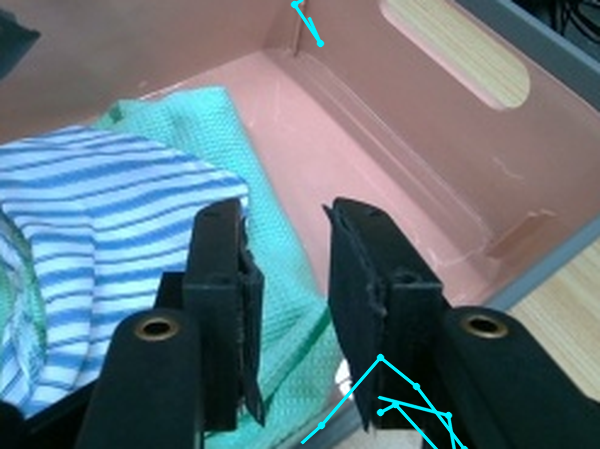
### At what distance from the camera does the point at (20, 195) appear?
Maybe 18.7 cm.

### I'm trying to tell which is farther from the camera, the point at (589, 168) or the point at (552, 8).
The farther one is the point at (552, 8).

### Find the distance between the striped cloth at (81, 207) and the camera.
Depth: 19.8 cm.

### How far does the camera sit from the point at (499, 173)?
23.6 cm.

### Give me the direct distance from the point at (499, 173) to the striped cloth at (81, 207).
Around 17.5 cm.

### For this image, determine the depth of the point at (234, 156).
Depth: 22.4 cm.

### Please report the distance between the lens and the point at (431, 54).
Close to 24.0 cm.

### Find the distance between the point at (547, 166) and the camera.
I'd say 21.6 cm.

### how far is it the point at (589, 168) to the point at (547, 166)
Approximately 1.8 cm.

